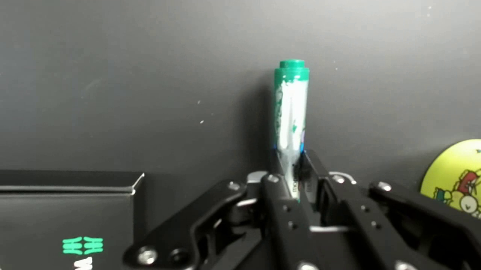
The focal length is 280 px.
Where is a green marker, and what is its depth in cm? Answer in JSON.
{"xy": [291, 109], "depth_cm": 15.4}
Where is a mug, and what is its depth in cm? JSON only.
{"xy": [456, 178], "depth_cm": 19.1}
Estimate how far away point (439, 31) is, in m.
0.196
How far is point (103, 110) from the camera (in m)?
0.172
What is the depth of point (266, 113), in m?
0.188
